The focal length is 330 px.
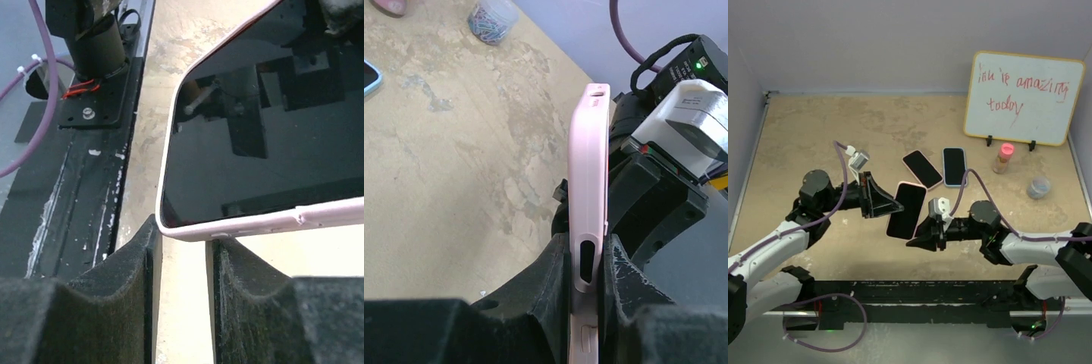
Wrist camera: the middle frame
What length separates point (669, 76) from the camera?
244 millimetres

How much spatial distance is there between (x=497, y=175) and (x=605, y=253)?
31.9cm

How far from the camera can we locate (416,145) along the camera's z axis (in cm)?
37.3

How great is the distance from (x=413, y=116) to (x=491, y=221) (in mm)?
143

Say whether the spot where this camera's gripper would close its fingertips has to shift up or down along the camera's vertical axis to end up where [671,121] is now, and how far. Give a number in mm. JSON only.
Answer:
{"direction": "up", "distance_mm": 64}

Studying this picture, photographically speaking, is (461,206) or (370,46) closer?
(461,206)

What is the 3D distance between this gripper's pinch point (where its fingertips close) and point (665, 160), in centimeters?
9.7

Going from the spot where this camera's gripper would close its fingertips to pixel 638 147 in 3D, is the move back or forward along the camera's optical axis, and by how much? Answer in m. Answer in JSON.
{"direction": "forward", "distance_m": 0.062}

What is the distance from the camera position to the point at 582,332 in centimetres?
12.2

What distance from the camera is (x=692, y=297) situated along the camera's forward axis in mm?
532

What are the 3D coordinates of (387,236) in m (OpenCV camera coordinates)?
(-0.135, 0.047, 0.311)

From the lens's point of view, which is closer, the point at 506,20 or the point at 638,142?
the point at 638,142

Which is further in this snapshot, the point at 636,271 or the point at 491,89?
the point at 491,89

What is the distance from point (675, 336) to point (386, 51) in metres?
0.458

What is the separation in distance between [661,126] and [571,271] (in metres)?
0.130

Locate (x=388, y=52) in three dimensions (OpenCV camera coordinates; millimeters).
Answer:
(-177, -149, 412)

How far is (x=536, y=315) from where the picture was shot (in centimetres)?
6.3

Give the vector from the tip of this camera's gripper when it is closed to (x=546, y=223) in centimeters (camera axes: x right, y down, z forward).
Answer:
(-1.8, 2.7, 28.1)

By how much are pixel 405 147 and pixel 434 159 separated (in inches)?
1.14

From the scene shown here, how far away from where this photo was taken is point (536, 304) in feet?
0.239

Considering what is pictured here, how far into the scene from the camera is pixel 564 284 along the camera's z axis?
9.8 cm

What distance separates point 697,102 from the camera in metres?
0.173

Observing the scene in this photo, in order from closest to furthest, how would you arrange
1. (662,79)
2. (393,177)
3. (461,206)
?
(662,79) → (393,177) → (461,206)

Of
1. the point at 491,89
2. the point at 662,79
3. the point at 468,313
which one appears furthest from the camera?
the point at 491,89

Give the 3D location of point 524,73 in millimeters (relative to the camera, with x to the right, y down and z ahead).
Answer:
(-34, -182, 562)

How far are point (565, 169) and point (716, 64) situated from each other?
30.8 cm

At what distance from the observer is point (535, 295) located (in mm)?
80
